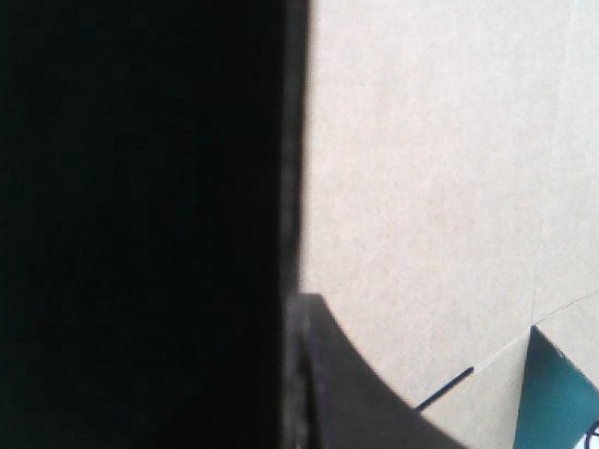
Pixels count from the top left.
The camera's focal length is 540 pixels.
Q: Pixel (x=263, y=337) or pixel (x=188, y=435), farther from camera?
A. pixel (x=188, y=435)
B. pixel (x=263, y=337)
A: B. pixel (x=263, y=337)
Q: Can you tell how far pixel (x=344, y=401) is from the camera?
A. 22 centimetres
B. 8 centimetres
C. 13 centimetres
A: B. 8 centimetres
Q: Which is more close to camera, pixel (x=280, y=330) or pixel (x=211, y=448)?
A. pixel (x=280, y=330)
B. pixel (x=211, y=448)
A: B. pixel (x=211, y=448)
Q: Distance of pixel (x=344, y=401) relative to pixel (x=280, y=330)?
A. 1 centimetre
B. 12 centimetres
C. 6 centimetres
D. 3 centimetres
A: D. 3 centimetres
Q: How much further away from here is pixel (x=318, y=43) than pixel (x=246, y=389)?
A. 13 centimetres
B. 3 centimetres
C. 7 centimetres
D. 26 centimetres
A: C. 7 centimetres
Q: I need the actual distance from pixel (x=211, y=448) to pixel (x=318, y=43), not the on-screen one.
A. 25 centimetres
B. 11 centimetres
A: B. 11 centimetres
